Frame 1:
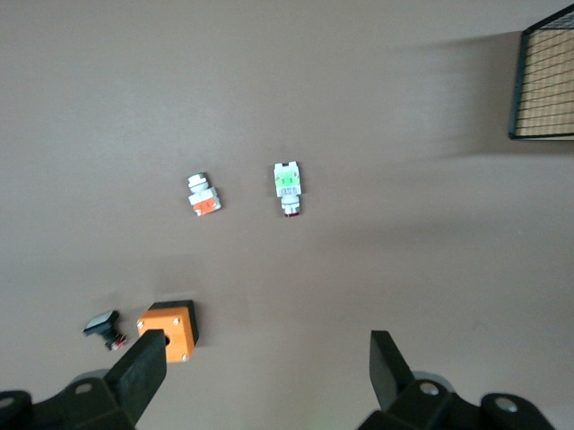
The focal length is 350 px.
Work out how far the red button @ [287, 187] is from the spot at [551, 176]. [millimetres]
The actual distance between the red button @ [287, 187] and the spot at [551, 176] is close to 424 millimetres.
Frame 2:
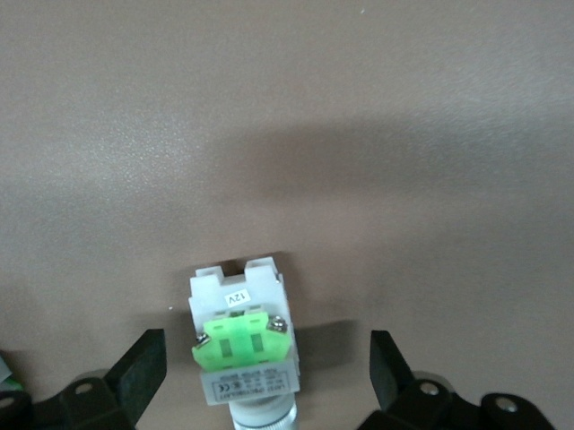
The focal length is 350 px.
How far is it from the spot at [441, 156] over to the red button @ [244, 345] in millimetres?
A straight line from the spot at [441, 156] to the red button @ [244, 345] would be 112 millimetres long.
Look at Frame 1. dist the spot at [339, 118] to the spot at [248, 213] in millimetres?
The real-world distance between the spot at [339, 118] and the spot at [248, 213] is approximately 207 millimetres.
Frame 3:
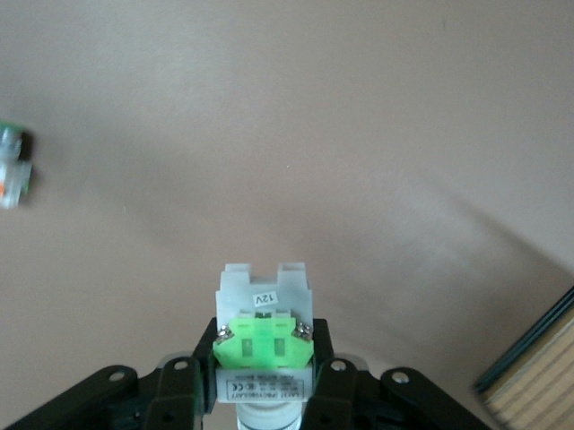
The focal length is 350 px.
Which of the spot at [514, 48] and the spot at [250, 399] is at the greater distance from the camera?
In this photo, of the spot at [514, 48] and the spot at [250, 399], the more distant one is the spot at [514, 48].
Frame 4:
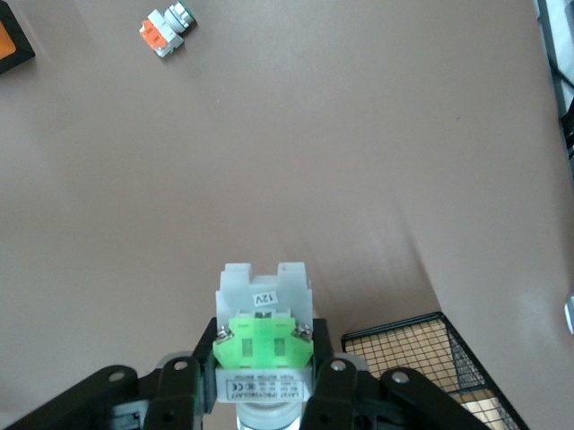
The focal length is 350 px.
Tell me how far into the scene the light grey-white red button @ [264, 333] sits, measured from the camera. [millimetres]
The light grey-white red button @ [264, 333] lies at roughly 126 millimetres from the camera.
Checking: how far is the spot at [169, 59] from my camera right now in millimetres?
From the lens, the spot at [169, 59] is about 446 millimetres away.
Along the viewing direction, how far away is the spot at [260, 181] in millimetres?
From the lens, the spot at [260, 181] is about 481 millimetres away.
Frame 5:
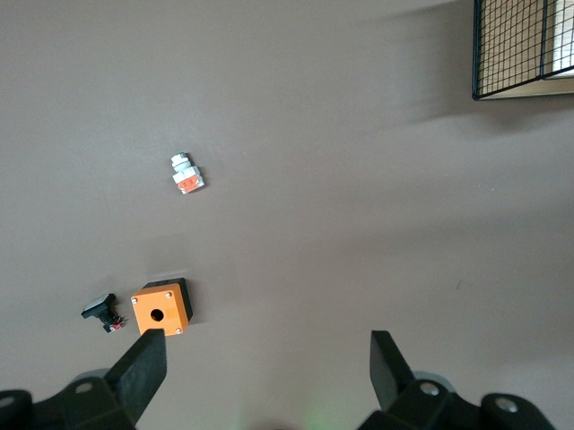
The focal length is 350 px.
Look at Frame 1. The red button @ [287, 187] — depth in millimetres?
From where the picture was taken, the red button @ [287, 187] is about 530 millimetres away.
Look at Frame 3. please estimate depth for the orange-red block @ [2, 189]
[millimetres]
The range from the camera to the orange-red block @ [2, 189] is 270 millimetres.
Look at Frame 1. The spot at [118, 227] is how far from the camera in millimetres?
In camera coordinates, the spot at [118, 227] has a depth of 573 millimetres.
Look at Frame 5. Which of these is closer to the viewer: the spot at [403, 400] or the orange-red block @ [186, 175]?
Between the spot at [403, 400] and the orange-red block @ [186, 175], the lens is nearest to the spot at [403, 400].
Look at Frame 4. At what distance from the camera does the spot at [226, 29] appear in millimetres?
The spot at [226, 29] sits 433 millimetres from the camera.
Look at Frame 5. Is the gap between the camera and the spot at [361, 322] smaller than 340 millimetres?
No
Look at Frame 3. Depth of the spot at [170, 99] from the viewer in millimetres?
The camera's distance to the spot at [170, 99] comes out to 287 millimetres.
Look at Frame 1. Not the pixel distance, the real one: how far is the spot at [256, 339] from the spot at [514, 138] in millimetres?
The distance separating the spot at [256, 339] and the spot at [514, 138] is roughly 534 millimetres.
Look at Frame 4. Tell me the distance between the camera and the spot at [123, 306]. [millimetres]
From the look of it, the spot at [123, 306] is 543 millimetres from the camera.
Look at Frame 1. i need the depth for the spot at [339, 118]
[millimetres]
The scene depth at the spot at [339, 118] is 538 millimetres.
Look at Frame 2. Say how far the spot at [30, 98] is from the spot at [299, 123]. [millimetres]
From the spot at [30, 98] to the spot at [299, 123] it is 110 millimetres.
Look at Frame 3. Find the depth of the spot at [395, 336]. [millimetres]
The spot at [395, 336] is at a depth of 344 millimetres.
